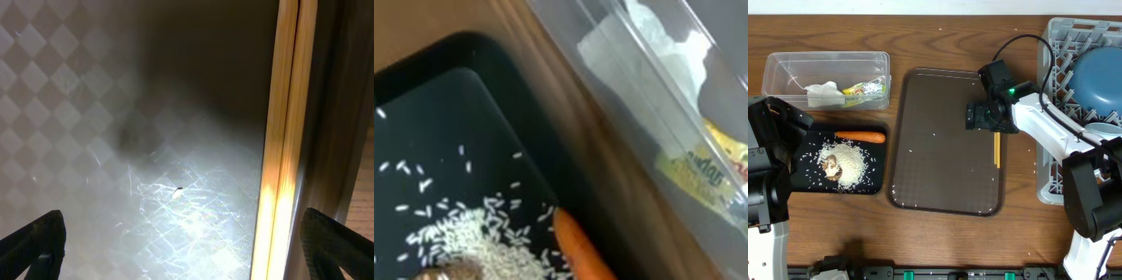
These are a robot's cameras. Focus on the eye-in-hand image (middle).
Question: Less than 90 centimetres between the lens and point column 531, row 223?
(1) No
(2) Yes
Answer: (2) Yes

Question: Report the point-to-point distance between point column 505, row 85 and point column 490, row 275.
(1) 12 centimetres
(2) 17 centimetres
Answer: (1) 12 centimetres

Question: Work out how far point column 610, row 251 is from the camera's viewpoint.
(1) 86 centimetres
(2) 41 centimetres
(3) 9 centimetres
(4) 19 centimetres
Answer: (2) 41 centimetres

